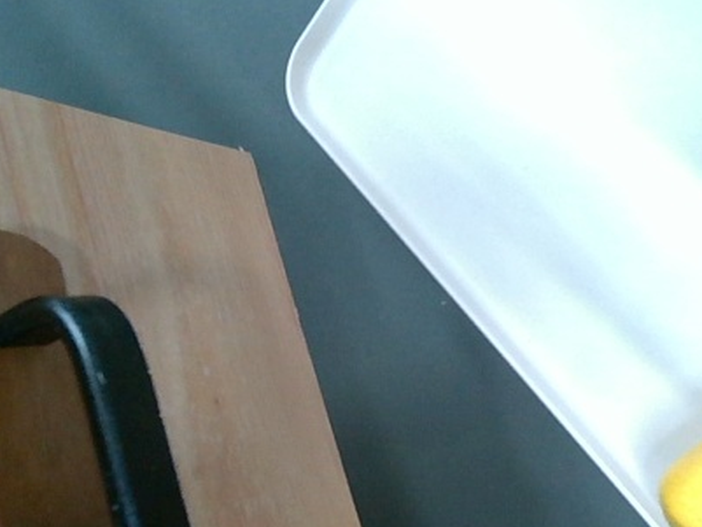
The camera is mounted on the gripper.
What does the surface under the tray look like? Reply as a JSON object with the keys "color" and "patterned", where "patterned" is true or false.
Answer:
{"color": "dark grey", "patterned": false}
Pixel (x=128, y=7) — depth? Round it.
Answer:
53 cm
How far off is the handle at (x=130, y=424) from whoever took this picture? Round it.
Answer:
13 cm
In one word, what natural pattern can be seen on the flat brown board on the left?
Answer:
Woodgrain
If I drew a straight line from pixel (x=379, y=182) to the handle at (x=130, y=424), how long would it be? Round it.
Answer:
30 cm
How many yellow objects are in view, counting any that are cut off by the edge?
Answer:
There is one yellow object in view.
